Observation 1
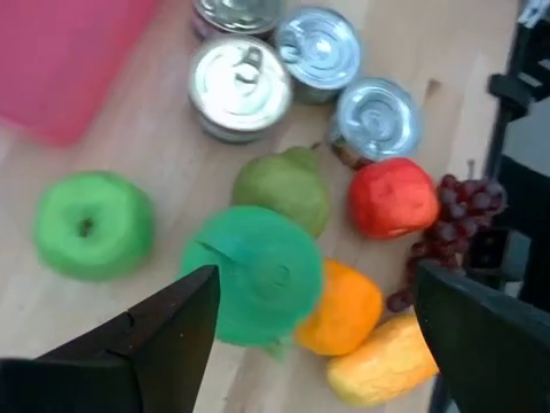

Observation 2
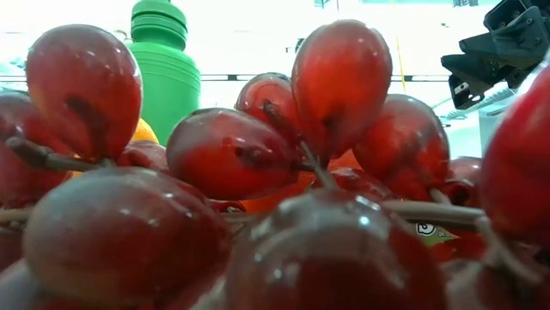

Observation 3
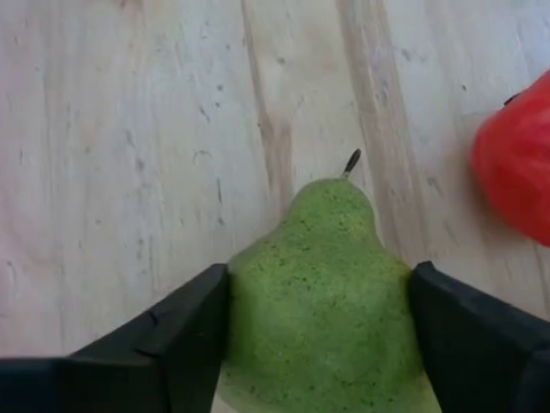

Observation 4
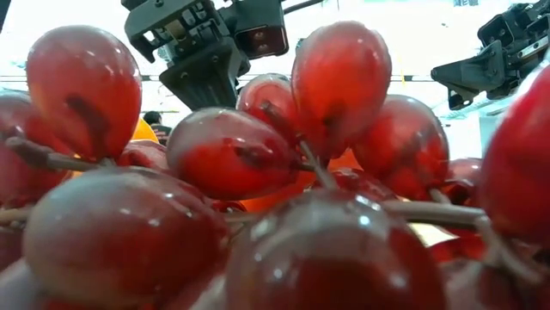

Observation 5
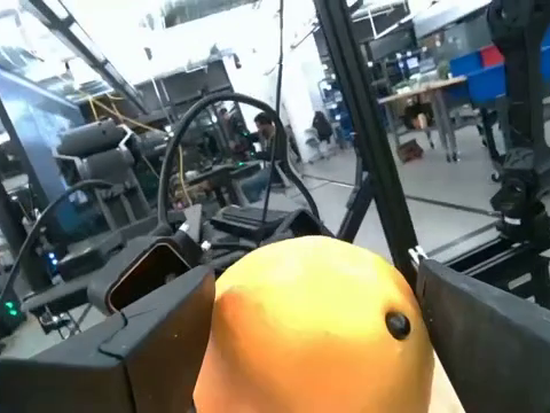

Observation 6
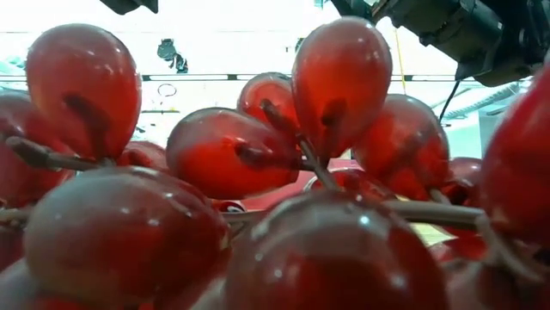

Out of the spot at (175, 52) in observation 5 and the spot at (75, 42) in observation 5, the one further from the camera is the spot at (175, 52) in observation 5.
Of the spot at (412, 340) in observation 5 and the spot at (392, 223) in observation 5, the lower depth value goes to the spot at (412, 340) in observation 5.
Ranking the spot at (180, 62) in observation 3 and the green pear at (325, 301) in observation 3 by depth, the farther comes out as the spot at (180, 62) in observation 3.
